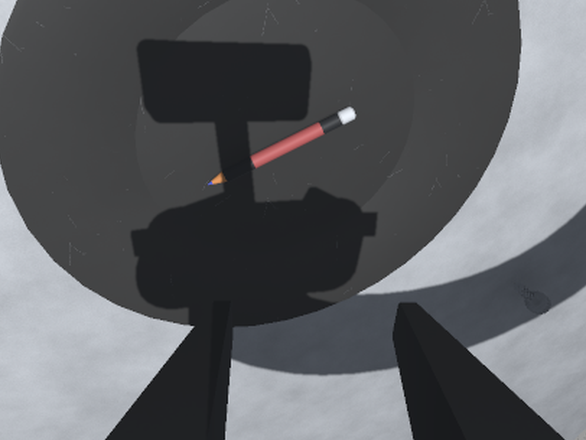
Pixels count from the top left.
The estimated depth of the pen at (285, 146) from the camera is twenty-three centimetres.
The range offset of the spot at (487, 264) beyond the plate at (247, 54) is seventeen centimetres.
In the real scene, the plate at (247, 54) and the pen at (285, 146) are separated by five centimetres, point to point.
